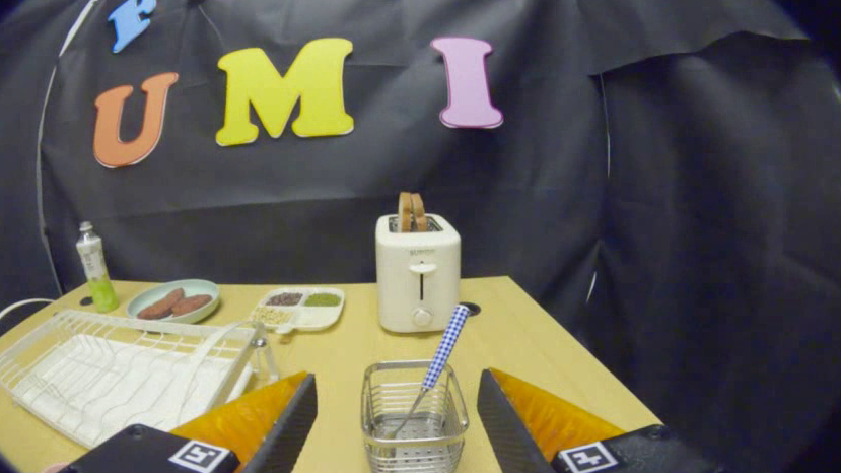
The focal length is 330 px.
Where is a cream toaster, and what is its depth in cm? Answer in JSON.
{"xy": [418, 254], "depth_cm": 44.7}
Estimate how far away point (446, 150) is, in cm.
75.2
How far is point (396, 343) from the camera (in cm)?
47.0
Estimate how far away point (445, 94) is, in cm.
71.4
